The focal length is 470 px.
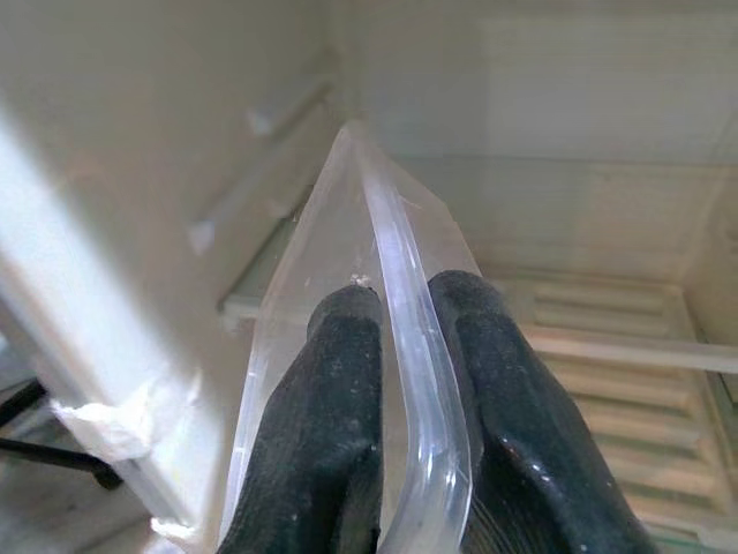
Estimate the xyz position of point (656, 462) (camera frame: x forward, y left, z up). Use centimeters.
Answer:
(35.5, -21.8, -14.4)

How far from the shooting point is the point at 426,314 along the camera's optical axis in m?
0.080

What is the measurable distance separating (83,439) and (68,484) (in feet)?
2.907

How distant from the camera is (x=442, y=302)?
8.1 cm

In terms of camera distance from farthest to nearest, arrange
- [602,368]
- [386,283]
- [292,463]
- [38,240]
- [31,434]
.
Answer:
1. [31,434]
2. [602,368]
3. [38,240]
4. [386,283]
5. [292,463]

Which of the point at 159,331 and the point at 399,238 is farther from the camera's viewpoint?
the point at 159,331

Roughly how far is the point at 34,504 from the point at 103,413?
92.4 centimetres

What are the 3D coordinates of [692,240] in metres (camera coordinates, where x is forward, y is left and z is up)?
(0.432, -0.298, 0.030)

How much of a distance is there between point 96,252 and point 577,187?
0.390 meters

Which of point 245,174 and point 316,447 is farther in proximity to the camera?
point 245,174

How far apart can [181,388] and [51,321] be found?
82mm

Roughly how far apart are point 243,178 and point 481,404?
0.274 metres

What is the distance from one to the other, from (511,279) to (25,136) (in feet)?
1.452

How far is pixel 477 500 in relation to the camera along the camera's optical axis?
60 mm

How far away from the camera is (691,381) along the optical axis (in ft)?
1.323

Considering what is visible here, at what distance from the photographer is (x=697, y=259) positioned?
1.449 ft

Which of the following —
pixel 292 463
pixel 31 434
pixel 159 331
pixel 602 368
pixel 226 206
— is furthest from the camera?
pixel 31 434

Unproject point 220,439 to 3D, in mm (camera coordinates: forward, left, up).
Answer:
(282, 89, -100)

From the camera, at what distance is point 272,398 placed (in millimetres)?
66

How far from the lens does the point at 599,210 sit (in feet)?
1.432

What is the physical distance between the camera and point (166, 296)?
8.96 inches

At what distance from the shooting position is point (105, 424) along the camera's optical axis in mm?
207

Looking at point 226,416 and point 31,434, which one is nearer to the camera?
point 226,416
